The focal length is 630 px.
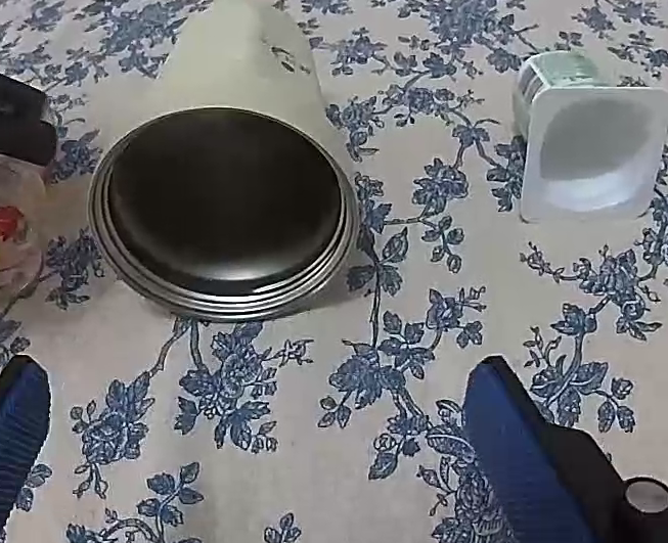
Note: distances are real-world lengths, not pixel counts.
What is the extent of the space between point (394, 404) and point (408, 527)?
44 mm

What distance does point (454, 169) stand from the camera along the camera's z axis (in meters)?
0.288

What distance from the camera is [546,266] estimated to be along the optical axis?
24.6cm

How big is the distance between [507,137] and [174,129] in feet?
0.582

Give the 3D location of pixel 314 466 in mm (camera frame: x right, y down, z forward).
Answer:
(-5, 63, 196)

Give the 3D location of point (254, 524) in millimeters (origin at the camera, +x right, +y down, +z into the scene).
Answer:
(-23, 79, 183)

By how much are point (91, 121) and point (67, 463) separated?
0.693 ft

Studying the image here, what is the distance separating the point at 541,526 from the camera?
90 millimetres

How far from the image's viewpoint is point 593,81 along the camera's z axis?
9.62 inches

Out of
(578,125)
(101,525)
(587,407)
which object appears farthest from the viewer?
(578,125)

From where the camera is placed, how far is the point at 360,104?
0.327 metres

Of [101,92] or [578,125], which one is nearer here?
[578,125]

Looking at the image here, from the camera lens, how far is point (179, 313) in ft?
0.769

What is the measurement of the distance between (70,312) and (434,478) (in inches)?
6.12

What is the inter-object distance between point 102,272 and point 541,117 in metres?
0.191

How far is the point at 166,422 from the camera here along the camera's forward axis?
0.681ft

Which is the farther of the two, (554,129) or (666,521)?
(554,129)

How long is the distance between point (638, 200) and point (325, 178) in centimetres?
14.2

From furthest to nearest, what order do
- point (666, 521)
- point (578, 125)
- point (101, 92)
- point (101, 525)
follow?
point (101, 92)
point (578, 125)
point (101, 525)
point (666, 521)

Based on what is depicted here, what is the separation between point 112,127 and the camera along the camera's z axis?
1.075ft

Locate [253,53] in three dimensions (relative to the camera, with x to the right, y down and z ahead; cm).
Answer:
(-2.8, -7.8, 21.6)

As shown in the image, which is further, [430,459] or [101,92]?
[101,92]

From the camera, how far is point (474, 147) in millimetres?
298
